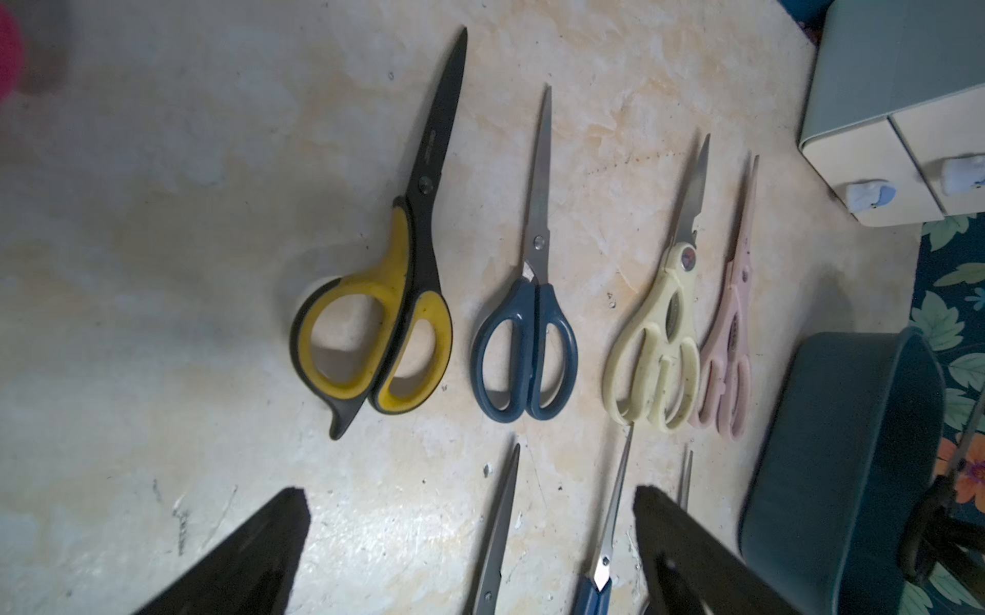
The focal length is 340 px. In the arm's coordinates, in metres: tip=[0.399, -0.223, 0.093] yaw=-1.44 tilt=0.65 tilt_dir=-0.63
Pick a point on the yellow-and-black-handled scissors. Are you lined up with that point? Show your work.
Yellow-and-black-handled scissors: at (406, 298)
Where the gripper would land if lowered vertically: (402, 421)
Error right in the image ≈ -0.001 m
Error up in the image ≈ 0.055 m
Image right, in the arm's axes = (cos(yaw), sin(yaw)) = (cos(-1.44), sin(-1.44)) = (0.130, -0.991)
Image up, in the arm's axes = (-sin(yaw), cos(yaw)) = (0.991, 0.130)
Move = error right · image right + error up · image up = -0.001 · (0.130, -0.991) + 0.055 · (0.991, 0.130) = (0.054, 0.008) m
New position = tip + move = (0.399, -0.223) + (0.054, 0.008) = (0.453, -0.215) m
Length of the move = √(0.054² + 0.008²) = 0.055 m
Lined up (within 0.02 m)? 0.055 ≥ 0.02, so no
